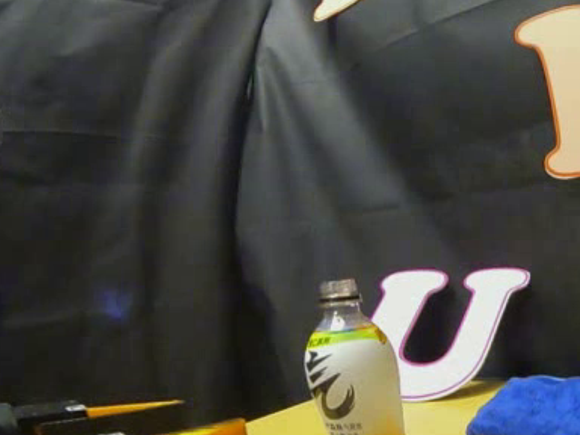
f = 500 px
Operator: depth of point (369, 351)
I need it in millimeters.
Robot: Roughly 311 mm.
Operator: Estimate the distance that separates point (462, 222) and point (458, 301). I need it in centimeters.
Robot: Straight line: 16.6 cm.
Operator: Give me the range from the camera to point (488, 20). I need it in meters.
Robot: The depth is 0.804 m.
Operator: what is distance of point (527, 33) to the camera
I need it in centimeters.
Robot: Looks like 73.3 cm.
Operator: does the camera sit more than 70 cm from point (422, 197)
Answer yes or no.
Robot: Yes
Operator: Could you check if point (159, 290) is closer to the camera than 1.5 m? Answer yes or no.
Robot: Yes
